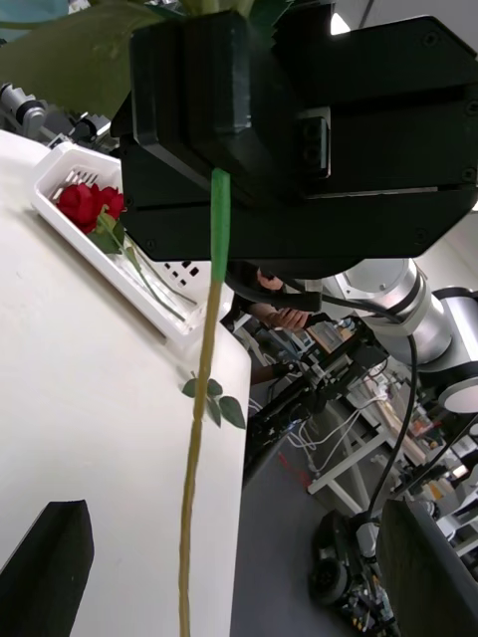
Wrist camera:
From the camera's viewpoint, is the spot at pixel x=146, y=128 closer in than the spot at pixel x=446, y=135?
yes

How far from the camera would you say the spot at pixel x=439, y=310 is, in mm?
399 mm

Camera distance of the spot at pixel x=461, y=268, in mm?
5653 mm

Which sits in front relative to the camera, the spot at pixel x=359, y=451 or the spot at pixel x=165, y=382?
the spot at pixel x=165, y=382

what is distance between the spot at pixel x=461, y=268 and the spot at pixel x=446, y=135
Report lengths in mm.
6445 mm

What's the distance to the spot at pixel x=127, y=493 from the camera position, in mm?
363 mm

how far apart the spot at pixel x=146, y=128 and the spot at pixel x=127, y=493
Report lengths in mm.
357 mm

